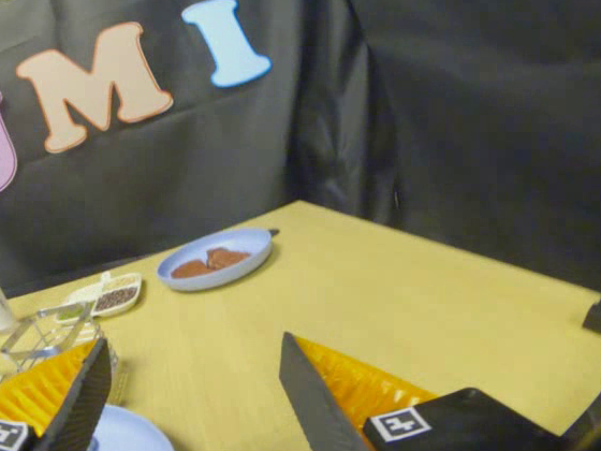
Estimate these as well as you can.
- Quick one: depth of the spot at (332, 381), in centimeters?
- 11.6 cm
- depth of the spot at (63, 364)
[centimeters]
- 10.2 cm
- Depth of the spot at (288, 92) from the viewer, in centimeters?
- 85.6 cm
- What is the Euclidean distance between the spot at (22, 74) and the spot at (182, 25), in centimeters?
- 49.3 cm
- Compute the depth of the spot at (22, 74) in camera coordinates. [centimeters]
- 65.5 cm
